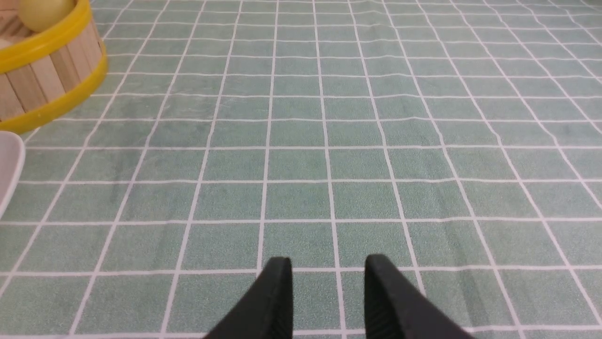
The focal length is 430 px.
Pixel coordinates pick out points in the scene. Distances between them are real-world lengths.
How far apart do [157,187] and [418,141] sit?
21.1 cm

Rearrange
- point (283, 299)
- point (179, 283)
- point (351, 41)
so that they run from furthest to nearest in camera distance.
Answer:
point (351, 41)
point (179, 283)
point (283, 299)

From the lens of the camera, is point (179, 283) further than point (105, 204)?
No

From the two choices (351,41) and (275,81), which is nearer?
(275,81)

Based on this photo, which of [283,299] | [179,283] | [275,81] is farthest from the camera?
[275,81]

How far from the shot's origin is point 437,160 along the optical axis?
1.115ft

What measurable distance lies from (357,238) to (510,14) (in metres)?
0.445

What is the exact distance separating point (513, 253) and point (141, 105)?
1.069 feet

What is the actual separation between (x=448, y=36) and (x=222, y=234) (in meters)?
0.382

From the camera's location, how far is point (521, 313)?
0.795 ft

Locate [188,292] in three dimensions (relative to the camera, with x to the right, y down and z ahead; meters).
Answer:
(-0.071, 0.067, 0.248)

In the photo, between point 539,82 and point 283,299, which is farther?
point 539,82

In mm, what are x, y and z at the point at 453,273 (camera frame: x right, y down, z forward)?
(87, 59, 262)

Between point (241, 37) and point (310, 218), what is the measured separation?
0.958ft

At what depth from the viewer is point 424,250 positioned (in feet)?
0.900

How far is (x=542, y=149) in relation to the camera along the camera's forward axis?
0.353 m

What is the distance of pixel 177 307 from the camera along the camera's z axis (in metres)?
0.241

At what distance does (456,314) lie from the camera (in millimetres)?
241

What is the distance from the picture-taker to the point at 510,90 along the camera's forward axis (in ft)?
1.387

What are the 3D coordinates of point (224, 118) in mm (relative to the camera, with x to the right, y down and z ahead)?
(-76, -52, 377)

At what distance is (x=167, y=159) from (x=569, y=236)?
11.52 inches

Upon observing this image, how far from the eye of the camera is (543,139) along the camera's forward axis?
36.4cm

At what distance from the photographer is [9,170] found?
11.56 inches
